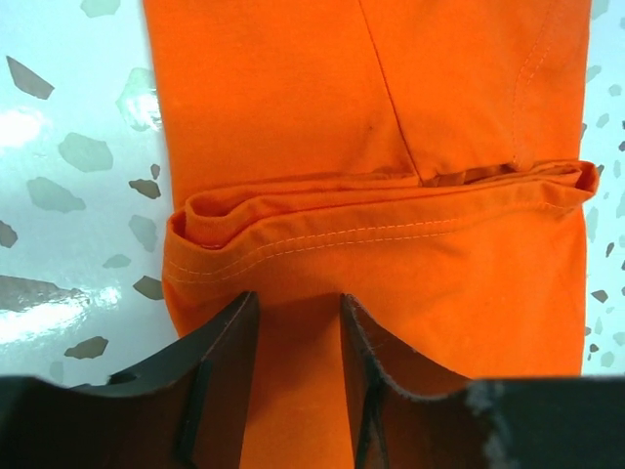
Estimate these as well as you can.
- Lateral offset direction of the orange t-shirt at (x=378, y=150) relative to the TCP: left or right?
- Right
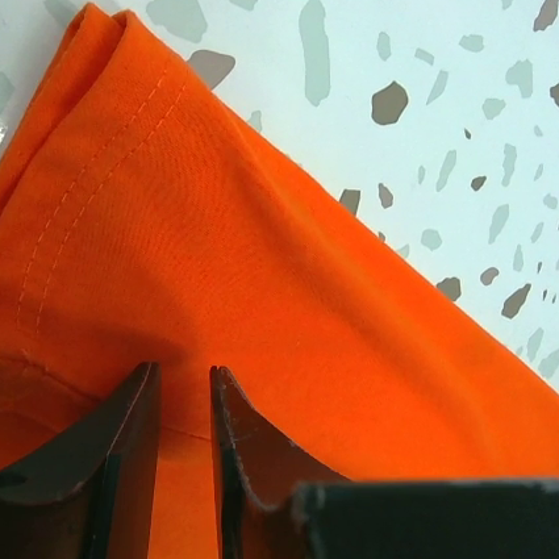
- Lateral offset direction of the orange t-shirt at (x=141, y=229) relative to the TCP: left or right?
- Left
